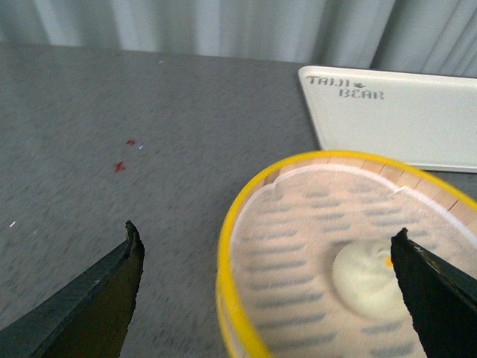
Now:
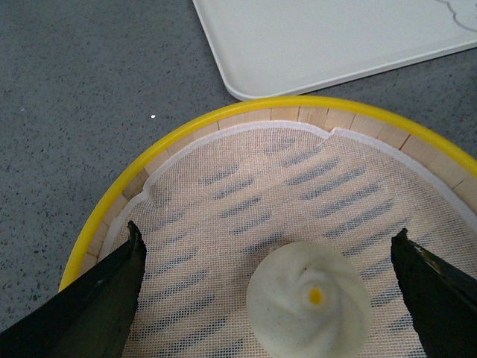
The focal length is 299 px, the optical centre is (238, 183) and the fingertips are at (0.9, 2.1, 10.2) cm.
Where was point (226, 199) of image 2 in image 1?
[319, 209]
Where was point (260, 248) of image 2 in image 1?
[340, 244]
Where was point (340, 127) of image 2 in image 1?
[408, 187]
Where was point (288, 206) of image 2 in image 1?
[362, 226]
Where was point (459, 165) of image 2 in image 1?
out of view
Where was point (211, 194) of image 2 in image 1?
[310, 203]
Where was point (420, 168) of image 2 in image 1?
[461, 226]
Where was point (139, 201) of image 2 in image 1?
[268, 189]
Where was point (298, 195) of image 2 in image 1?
[370, 221]
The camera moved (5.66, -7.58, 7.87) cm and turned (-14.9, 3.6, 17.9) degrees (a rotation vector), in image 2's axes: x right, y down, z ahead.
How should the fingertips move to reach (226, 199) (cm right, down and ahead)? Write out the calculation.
In image 1: (319, 209)
Lens distortion: small
With the camera's turn undone = (319, 209) rotated by (14.9, -3.6, -17.9) degrees = (293, 108)
Shift in y = 108 − 199 = -91 px
Pixels from centre = 108 − 183 = -75 px
Depth = (focal length × move down − pixels from centre × move ahead) / shift = (299 × (-7.58) − (-75) × 7.87) / (-91) = (-2266.42 − (-590.25)) / (-91) = -1676.17 / (-91) = 18.4 cm
Right of the camera = (x − centre x) × depth / focal length = (226 − 238) × 18.4 / 299 = -0.7 cm
Down from the camera = (y − centre y) × depth / focal length = (199 − 183) × 18.4 / 299 = 1.0 cm
Offset = (right, down, depth) − fingertips = (-0.7, 1.0, 18.4) − (0.9, 2.1, 10.2) = (-1.6, -1.1, 8.2) cm
If I closed now, would that point be between the fingertips? no
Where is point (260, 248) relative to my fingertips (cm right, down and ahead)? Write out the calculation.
In image 1: (340, 244)
Lens distortion: small
With the camera's turn undone = (340, 244) rotated by (14.9, -3.6, -17.9) degrees = (321, 136)
Shift in y = 136 − 248 = -112 px
Pixels from centre = 136 − 183 = -47 px
Depth = (focal length × move down − pixels from centre × move ahead) / shift = (299 × (-7.58) − (-47) × 7.87) / (-112) = (-2266.42 − (-369.89)) / (-112) = -1896.53 / (-112) = 16.9 cm
Right of the camera = (x − centre x) × depth / focal length = (260 − 238) × 16.9 / 299 = 1.2 cm
Down from the camera = (y − centre y) × depth / focal length = (248 − 183) × 16.9 / 299 = 3.7 cm
Offset = (right, down, depth) − fingertips = (1.2, 3.7, 16.9) − (0.9, 2.1, 10.2) = (0.3, 1.6, 6.7) cm
If I closed now, would that point be between the fingertips? no
